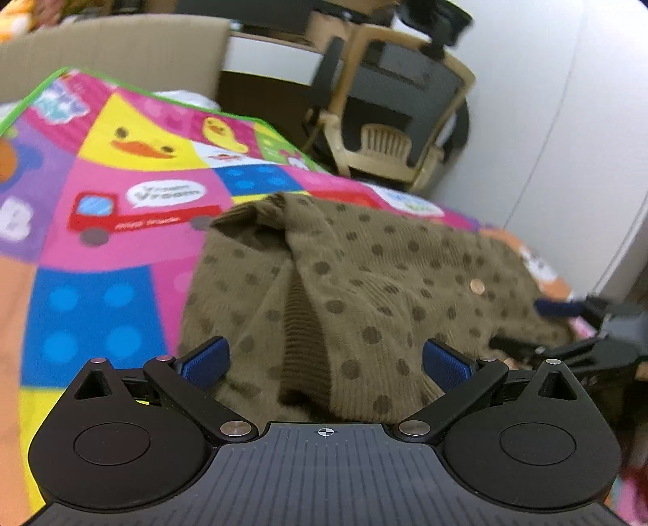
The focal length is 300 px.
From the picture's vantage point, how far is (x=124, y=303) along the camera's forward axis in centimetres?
16.2

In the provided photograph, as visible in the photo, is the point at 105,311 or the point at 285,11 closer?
the point at 105,311

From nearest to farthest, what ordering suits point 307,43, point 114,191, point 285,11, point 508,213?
point 114,191 < point 508,213 < point 285,11 < point 307,43

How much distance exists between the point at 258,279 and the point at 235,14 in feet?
5.217

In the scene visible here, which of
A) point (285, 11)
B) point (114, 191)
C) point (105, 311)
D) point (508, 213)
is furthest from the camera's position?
point (285, 11)

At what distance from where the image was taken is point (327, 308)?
6.33 inches

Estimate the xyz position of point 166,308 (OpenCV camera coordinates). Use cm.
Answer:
(-10.4, 2.6, 17.2)

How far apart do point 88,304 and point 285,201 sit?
0.539 feet

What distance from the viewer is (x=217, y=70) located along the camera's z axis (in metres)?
0.959

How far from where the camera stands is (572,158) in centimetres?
62.9

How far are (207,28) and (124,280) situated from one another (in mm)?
1161

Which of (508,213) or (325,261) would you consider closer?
(325,261)

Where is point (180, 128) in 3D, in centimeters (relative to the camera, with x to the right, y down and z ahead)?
(-29.2, -27.2, 50.1)

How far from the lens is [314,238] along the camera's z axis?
0.212 meters

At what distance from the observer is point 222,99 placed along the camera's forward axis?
3.962ft

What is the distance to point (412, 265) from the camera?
23.3 cm

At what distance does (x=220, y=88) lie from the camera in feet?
3.743

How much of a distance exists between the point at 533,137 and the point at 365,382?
1012 mm

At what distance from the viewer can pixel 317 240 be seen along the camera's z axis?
210 millimetres

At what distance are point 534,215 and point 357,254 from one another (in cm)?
84.3

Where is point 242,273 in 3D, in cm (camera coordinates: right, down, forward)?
(-5.9, 0.4, 20.0)

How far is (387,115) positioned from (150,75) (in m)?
0.927
